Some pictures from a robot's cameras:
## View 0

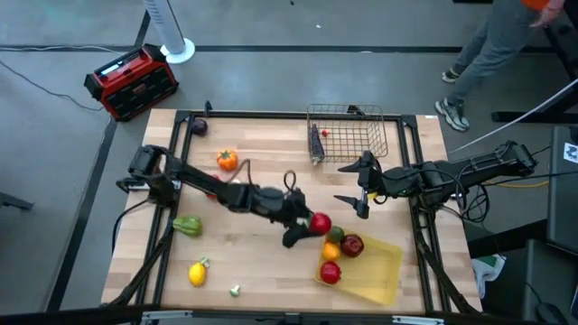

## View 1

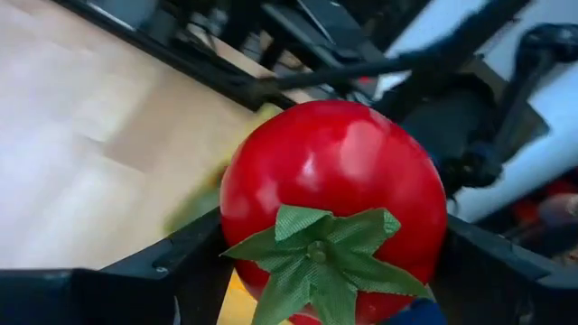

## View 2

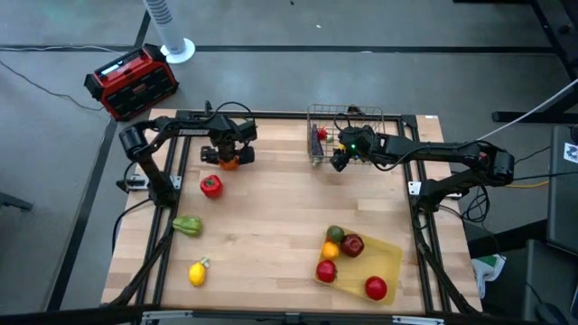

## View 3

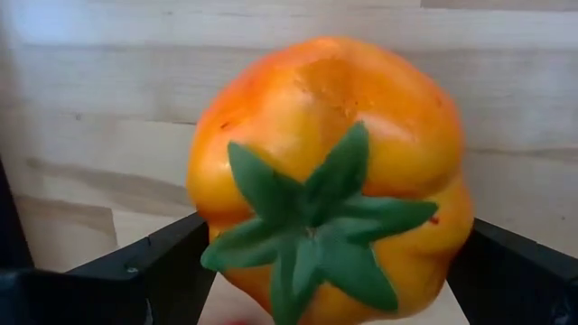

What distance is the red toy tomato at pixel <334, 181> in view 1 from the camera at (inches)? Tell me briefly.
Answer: Close to 2.7 inches.
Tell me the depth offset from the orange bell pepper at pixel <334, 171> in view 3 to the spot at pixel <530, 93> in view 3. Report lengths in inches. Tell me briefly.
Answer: That's about 1.4 inches.
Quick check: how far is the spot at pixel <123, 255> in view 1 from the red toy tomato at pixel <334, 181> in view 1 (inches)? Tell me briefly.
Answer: approx 8.8 inches
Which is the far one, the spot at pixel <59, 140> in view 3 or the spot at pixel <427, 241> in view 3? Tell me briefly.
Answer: The spot at pixel <59, 140> in view 3 sits farther back.
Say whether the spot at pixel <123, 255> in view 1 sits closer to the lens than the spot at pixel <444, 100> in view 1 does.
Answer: yes
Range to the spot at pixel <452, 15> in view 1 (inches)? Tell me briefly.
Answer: About 104.1 inches from the camera.
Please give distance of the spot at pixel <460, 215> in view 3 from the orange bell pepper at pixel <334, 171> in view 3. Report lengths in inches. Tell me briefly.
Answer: My estimate is 1.3 inches.
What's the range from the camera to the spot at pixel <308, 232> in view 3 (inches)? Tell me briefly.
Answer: I'd estimate 2.7 inches.
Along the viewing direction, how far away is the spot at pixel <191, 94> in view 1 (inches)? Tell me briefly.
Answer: About 16.1 inches from the camera.
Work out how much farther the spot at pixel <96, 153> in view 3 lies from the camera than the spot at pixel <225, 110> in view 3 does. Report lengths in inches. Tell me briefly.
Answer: The gap is 2.5 inches.
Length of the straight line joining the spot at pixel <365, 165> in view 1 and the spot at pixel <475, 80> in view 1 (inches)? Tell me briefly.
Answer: About 42.2 inches, straight-line.
